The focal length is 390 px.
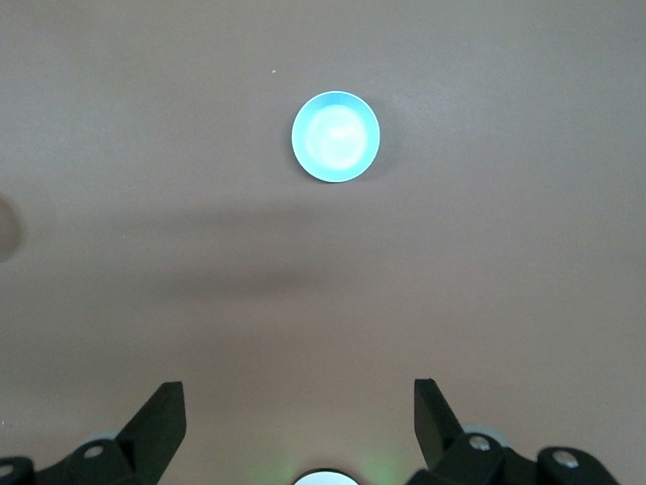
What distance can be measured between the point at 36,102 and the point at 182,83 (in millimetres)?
222

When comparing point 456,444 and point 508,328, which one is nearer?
point 456,444

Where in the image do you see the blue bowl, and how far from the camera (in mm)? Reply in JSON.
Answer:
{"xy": [335, 136], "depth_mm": 562}

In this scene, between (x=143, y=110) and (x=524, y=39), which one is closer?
(x=524, y=39)

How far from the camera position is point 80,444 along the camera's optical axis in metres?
0.700

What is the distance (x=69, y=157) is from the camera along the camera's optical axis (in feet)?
1.924

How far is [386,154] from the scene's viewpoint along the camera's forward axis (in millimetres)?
569

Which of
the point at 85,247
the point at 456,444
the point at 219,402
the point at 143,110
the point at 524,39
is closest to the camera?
the point at 456,444

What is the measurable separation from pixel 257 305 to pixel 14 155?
435 millimetres

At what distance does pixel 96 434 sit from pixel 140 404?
0.112m

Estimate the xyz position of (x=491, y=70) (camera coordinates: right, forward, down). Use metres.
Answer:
(0.230, 0.538, -0.241)

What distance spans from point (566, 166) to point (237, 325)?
1.825ft

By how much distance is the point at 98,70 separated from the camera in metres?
0.557

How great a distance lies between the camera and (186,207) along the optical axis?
1.959 ft

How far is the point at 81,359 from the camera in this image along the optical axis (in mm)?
660

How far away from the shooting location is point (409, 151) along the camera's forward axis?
1.860 ft

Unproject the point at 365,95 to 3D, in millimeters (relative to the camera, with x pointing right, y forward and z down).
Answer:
(57, 552, -210)

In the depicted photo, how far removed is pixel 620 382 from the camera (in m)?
0.633
